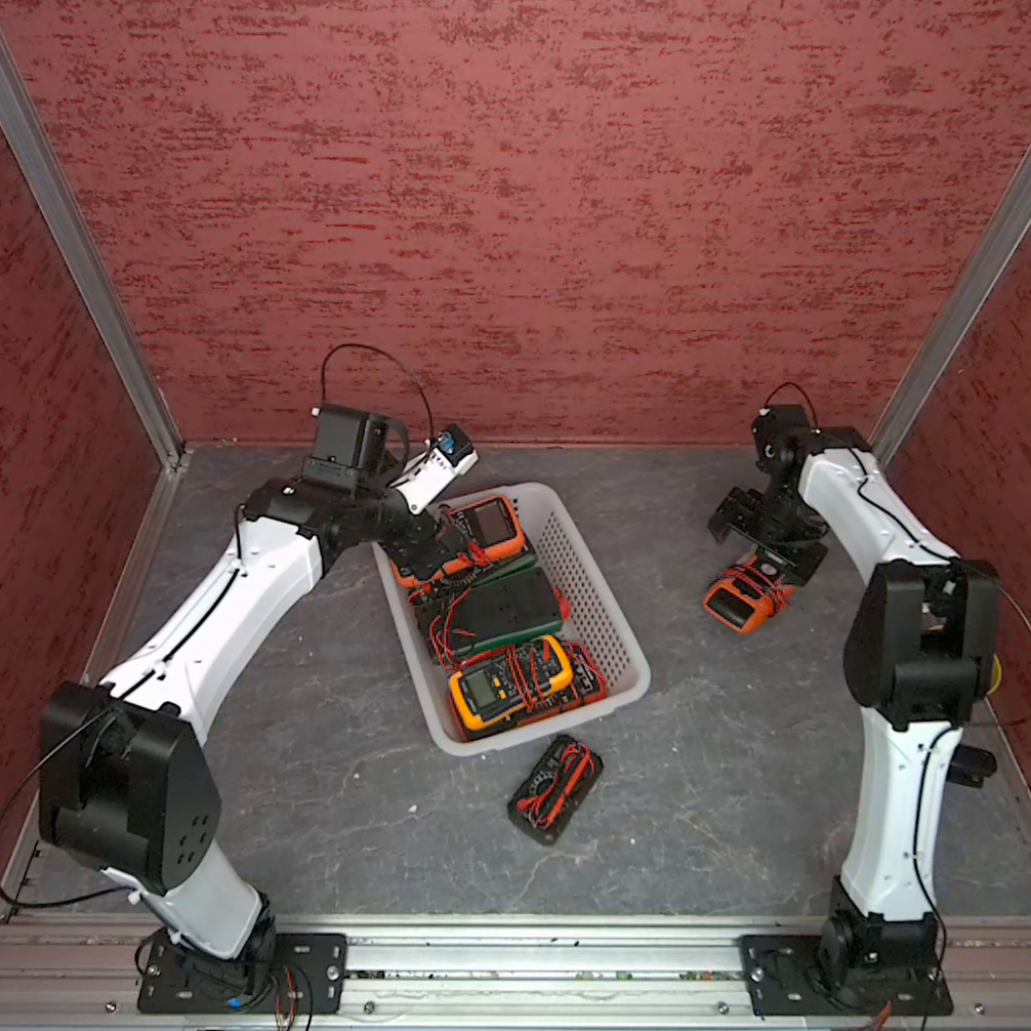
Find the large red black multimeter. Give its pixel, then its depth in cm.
(562, 674), 87.7 cm
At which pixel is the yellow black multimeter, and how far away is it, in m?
(492, 686), 0.879 m
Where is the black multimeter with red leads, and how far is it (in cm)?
(564, 770), 85.8 cm
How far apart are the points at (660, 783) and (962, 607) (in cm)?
41.3
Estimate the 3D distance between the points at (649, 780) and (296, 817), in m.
0.417
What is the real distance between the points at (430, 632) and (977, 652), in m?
0.553
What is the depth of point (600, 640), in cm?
94.4
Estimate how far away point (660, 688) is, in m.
0.965
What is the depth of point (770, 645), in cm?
101.0
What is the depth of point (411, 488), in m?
0.755
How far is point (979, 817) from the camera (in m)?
0.869
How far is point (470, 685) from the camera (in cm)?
88.2
